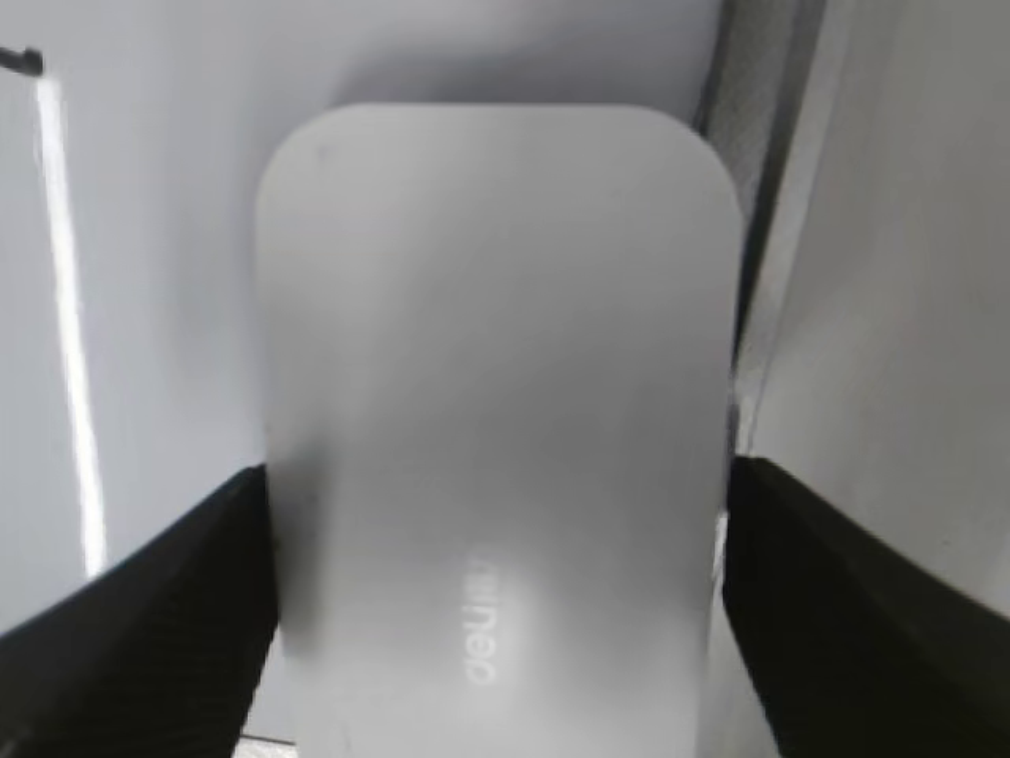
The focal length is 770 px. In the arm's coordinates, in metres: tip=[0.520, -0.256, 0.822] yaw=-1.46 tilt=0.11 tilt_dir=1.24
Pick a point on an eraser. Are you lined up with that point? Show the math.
Eraser: pixel (497, 411)
Spot straight below the gripper: (501, 512)
Gap right in the picture ≈ 0.001 m
Gap up in the picture ≈ 0.024 m
Picture right, in the arm's axes = (cos(yaw), sin(yaw)) = (cos(-1.46), sin(-1.46)) = (0.111, -0.994)
Picture up, in the arm's axes = (-sin(yaw), cos(yaw)) = (0.994, 0.111)
Move = gap right × picture right + gap up × picture up = 0.001 × (0.111, -0.994) + 0.024 × (0.994, 0.111) = (0.024, 0.002) m
Target = tip + move = (0.520, -0.256) + (0.024, 0.002) = (0.544, -0.254) m
Length of the move = √(0.024² + 0.002²) = 0.024 m
Lined up (within 0.02 m)? 0.024 ≥ 0.02, so no
